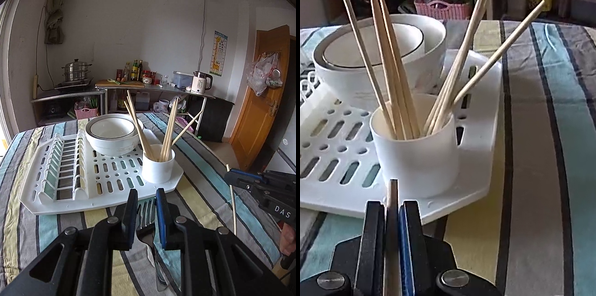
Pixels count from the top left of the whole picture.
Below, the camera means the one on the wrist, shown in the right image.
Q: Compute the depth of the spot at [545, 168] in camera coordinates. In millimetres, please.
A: 317 mm.
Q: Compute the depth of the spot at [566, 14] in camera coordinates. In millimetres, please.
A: 1404 mm.
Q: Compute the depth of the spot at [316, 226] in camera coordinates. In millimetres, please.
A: 272 mm.
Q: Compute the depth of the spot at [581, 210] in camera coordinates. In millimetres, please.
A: 277 mm.
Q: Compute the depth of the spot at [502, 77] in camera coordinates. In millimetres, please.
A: 442 mm.
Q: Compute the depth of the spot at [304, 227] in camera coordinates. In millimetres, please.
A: 271 mm.
